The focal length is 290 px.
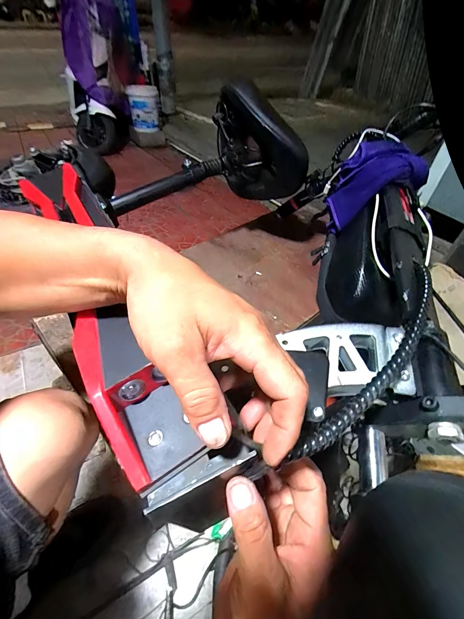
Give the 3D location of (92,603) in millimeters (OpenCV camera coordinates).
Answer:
(-278, 588, 588)

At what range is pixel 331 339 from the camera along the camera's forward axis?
0.33 m

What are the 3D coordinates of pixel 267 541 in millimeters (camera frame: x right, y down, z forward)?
(24, 157, 199)

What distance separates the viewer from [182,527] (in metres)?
0.63

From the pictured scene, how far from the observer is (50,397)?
13.99 inches

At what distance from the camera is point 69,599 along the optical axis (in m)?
0.59

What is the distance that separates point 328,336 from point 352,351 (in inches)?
1.14

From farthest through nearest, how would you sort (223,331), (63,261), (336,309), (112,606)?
(112,606) → (336,309) → (63,261) → (223,331)

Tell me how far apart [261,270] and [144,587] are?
0.69m

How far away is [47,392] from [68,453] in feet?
0.27

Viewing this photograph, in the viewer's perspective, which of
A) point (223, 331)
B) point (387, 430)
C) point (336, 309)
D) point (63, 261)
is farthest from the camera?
point (336, 309)

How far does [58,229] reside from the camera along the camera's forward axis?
0.744ft

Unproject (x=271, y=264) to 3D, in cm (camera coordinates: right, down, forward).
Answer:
(9.6, -11.0, 71.3)

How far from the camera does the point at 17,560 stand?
0.32 metres

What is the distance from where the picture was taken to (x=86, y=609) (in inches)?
22.87

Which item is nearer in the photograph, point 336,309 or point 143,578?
point 336,309

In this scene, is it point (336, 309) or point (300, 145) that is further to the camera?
point (300, 145)

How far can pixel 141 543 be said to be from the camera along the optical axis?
2.009 ft

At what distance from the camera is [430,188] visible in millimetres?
1149

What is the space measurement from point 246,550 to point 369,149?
56.0 cm

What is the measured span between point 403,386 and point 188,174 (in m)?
0.55

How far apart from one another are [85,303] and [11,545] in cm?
28.8
